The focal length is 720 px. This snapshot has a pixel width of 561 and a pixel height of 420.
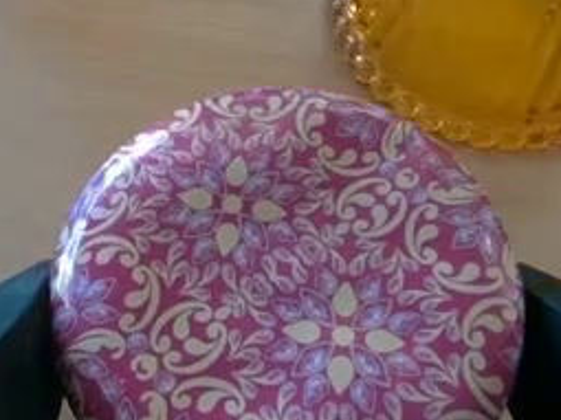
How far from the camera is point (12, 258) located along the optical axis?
0.13 metres

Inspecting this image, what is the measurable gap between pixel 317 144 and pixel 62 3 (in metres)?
0.09

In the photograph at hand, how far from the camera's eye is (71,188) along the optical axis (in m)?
0.14

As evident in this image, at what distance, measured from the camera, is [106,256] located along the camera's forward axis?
0.291 feet

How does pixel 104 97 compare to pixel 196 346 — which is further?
pixel 104 97

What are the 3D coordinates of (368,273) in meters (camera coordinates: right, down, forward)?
(0.011, 0.008, 0.091)

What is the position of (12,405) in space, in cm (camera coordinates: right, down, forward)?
(-3.1, 2.2, 8.0)

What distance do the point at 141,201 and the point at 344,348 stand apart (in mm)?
31

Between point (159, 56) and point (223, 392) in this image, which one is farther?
point (159, 56)

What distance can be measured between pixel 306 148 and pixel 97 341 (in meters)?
0.04

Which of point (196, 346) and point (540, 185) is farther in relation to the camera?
point (540, 185)

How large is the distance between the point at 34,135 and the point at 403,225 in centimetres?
8.6

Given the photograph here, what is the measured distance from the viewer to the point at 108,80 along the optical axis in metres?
0.15

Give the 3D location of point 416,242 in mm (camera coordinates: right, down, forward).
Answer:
(17, 4, 93)

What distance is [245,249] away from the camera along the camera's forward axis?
9.1 centimetres

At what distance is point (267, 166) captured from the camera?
9.6 cm

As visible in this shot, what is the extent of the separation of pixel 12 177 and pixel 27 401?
6.7 cm

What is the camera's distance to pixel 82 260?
0.09 m

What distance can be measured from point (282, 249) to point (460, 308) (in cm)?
2.3

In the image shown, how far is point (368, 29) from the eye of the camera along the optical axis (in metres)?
0.16

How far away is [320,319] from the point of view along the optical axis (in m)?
0.09
